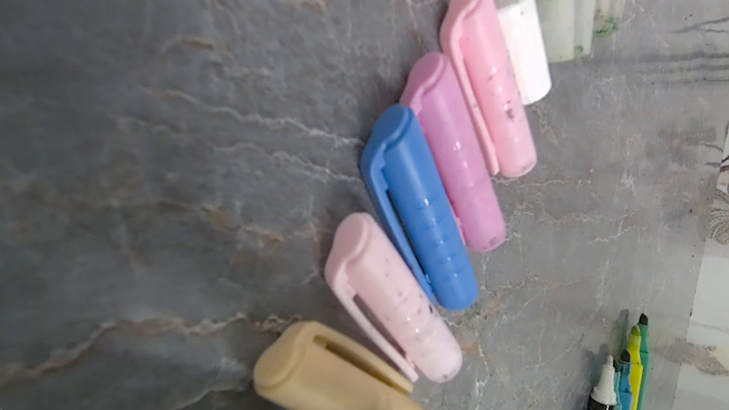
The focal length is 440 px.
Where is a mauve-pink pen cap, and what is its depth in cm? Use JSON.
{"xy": [433, 97], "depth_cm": 10.6}
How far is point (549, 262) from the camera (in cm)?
19.8
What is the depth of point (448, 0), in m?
0.12
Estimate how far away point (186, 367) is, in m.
0.08
